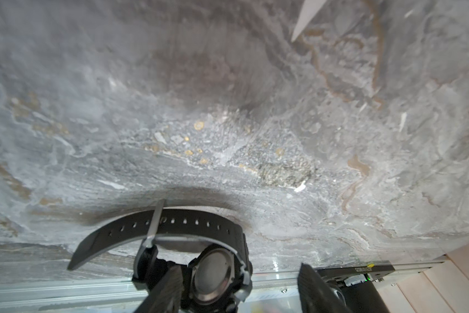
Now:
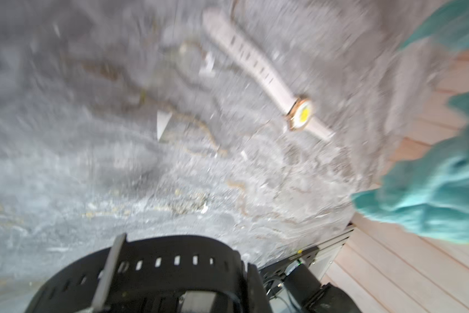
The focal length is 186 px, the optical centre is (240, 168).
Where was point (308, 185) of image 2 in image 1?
[446, 196]
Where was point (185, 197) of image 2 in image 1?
[284, 163]
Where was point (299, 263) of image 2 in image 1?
[366, 279]
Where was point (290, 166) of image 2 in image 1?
[449, 161]
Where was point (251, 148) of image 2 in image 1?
[422, 112]
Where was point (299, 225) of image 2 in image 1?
[393, 240]
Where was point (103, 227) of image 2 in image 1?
[169, 172]
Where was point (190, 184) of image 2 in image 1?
[301, 145]
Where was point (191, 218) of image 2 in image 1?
[278, 194]
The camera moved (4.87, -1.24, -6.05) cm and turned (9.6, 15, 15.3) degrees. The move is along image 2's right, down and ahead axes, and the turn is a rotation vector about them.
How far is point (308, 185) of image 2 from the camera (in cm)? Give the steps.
Match in image 1: (446, 196)
Lens distortion: small
Without the rotation = (446, 196) rotated by (-9.6, -15, -15.3) degrees = (366, 180)
Parallax in x = 366 − 308 = 58 px
Pixels from centre = 366 − 240 = 126 px
Depth = (focal length × move right − pixels from centre × move ahead) ÷ parallax = (186 × 4.87 − 126 × (-6.05)) ÷ 58 = (905.82 − (-762.3)) ÷ 58 = 1668.12 ÷ 58 = 28.8 cm
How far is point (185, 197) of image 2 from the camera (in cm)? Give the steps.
Match in image 1: (284, 163)
Lens distortion: small
Without the rotation = (284, 163) rotated by (-9.6, -15, -15.3) degrees = (236, 189)
Parallax in x = 236 − 185 = 51 px
Pixels from centre = 236 − 240 = -4 px
Depth = (focal length × move right − pixels from centre × move ahead) ÷ parallax = (186 × 4.87 − (-4) × (-6.05)) ÷ 51 = (905.82 − 24.2) ÷ 51 = 881.62 ÷ 51 = 17.3 cm
